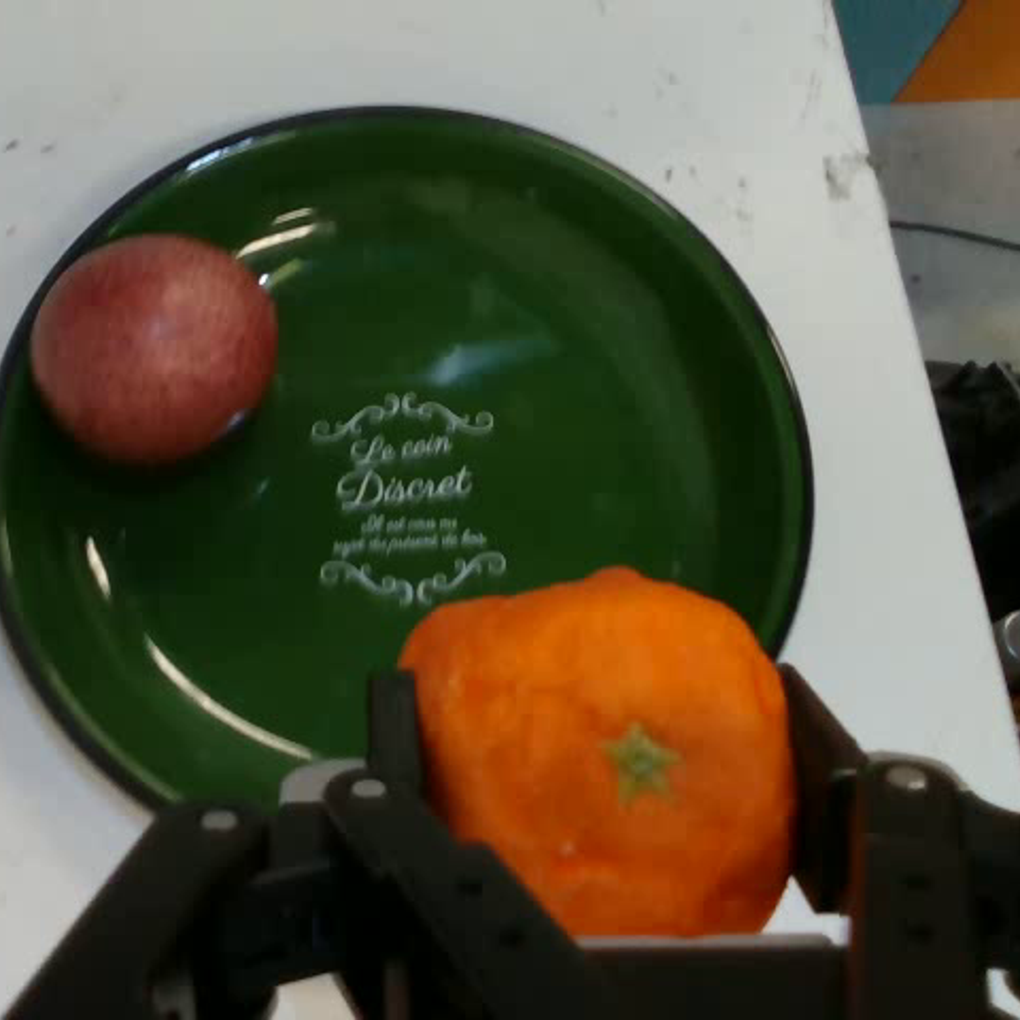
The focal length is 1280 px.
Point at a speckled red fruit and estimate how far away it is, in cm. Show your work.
Position in the image: (156, 330)
Endpoints: (61, 424), (244, 266)
Span in pixels = sqrt((244 - 61)**2 + (424 - 266)**2) = 242 px
Physical span ~ 6.5 cm
Distance = focal length * physical span / span in pixels = 1280 * 6.5 / 242 = 34.4 cm
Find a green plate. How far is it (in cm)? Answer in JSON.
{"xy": [532, 392], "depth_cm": 38.8}
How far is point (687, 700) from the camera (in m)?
0.160
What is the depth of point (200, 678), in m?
0.359
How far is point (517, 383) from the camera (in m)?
0.389
